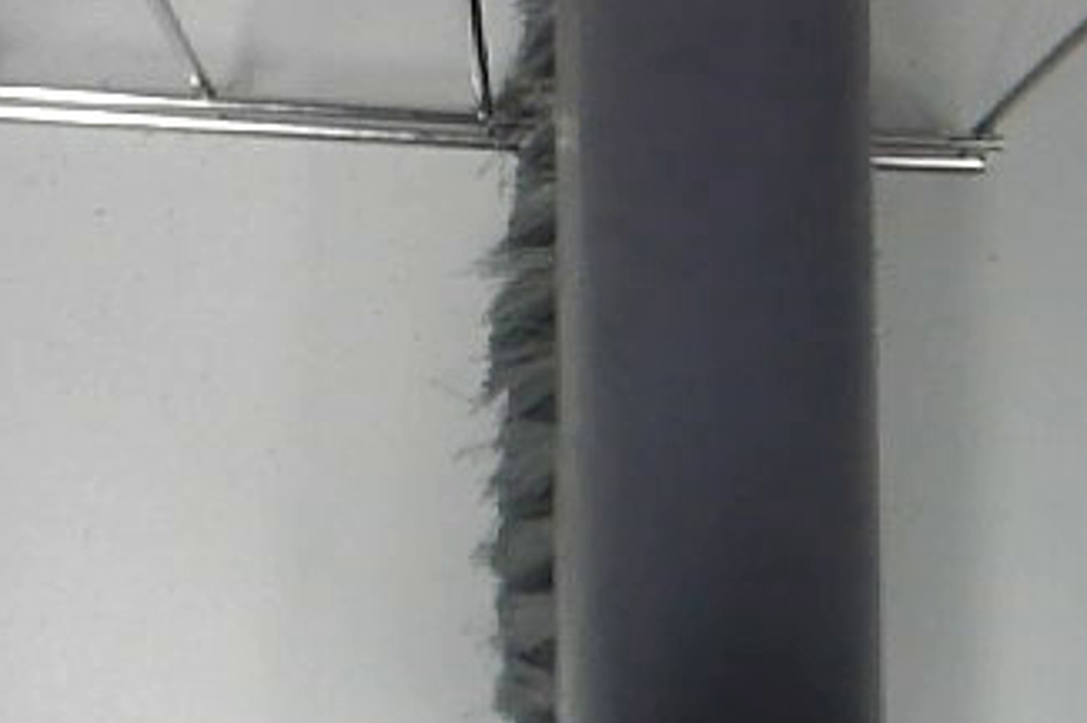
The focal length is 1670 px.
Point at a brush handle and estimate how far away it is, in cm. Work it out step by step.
Position in the image: (717, 684)
Edge pixels: (558, 585), (876, 579)
Size in the image = √((876 - 558)² + (585 - 579)²) = 318 px
Actual size ≈ 2.9 cm
Distance from the camera = focal length × actual size / size in the image = 1670 × 2.9 / 318 = 15.2 cm
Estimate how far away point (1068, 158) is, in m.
0.27
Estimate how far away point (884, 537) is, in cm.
26.6
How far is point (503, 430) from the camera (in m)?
0.26
